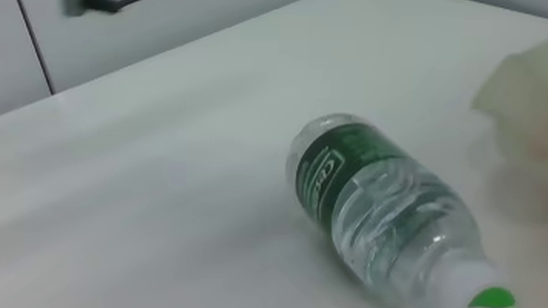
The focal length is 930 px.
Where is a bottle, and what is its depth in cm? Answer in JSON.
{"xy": [398, 226], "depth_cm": 41.0}
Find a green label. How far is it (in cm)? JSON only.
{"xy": [350, 147], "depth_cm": 46.9}
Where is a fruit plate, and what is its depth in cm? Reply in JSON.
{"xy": [531, 95], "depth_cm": 51.8}
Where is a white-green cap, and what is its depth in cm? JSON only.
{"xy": [473, 301], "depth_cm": 36.5}
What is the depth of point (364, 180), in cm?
44.0
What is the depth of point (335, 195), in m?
0.450
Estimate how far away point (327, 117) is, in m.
0.515
